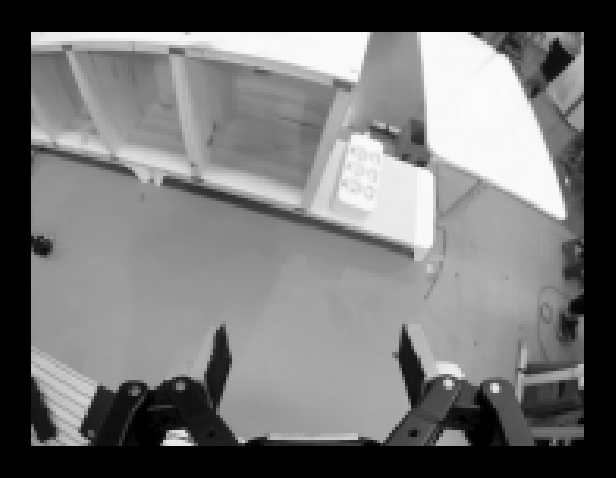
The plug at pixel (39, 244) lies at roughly 17.6 inches from the camera.
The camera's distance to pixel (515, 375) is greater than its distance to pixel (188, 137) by 41.5 inches.
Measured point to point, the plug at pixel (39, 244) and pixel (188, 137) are 14.9 inches apart.
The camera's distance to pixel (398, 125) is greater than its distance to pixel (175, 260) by 60.7 inches.
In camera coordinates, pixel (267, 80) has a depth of 19.7 inches.
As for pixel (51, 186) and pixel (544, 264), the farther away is pixel (544, 264).
